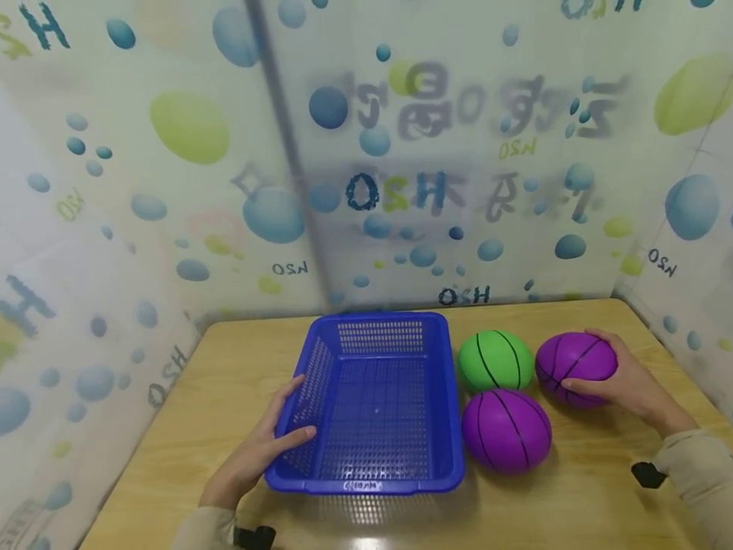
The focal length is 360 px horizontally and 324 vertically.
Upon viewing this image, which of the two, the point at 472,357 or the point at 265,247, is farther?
the point at 265,247

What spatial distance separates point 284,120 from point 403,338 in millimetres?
490

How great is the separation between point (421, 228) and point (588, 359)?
1.334 feet

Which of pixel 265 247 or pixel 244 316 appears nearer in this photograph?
pixel 265 247

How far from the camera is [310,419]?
0.60 meters

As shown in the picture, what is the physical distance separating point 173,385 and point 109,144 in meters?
0.50

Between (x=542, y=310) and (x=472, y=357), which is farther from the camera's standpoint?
(x=542, y=310)

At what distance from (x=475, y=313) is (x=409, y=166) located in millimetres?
416

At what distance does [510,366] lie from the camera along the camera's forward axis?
0.57m

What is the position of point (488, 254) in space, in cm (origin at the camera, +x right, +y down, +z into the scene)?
(27.0, -4.9, 78.1)

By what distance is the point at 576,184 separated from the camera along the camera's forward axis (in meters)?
0.69

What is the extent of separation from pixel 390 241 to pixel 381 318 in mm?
191

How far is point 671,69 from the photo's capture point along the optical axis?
0.53 m

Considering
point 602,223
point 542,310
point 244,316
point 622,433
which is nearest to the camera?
point 622,433

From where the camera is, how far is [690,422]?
1.414 ft

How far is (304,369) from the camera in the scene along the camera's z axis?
644 millimetres

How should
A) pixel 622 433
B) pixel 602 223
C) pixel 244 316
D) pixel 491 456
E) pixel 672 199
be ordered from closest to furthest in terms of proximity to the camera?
1. pixel 491 456
2. pixel 622 433
3. pixel 672 199
4. pixel 602 223
5. pixel 244 316

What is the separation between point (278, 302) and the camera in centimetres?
88.2

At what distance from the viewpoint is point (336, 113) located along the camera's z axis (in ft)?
1.98

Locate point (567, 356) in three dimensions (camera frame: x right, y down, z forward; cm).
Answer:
(32.4, 14.6, 56.0)

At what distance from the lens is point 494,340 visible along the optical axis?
0.59m

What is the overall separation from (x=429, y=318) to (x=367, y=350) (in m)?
0.15

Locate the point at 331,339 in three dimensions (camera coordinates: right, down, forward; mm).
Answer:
(-69, 143, 734)
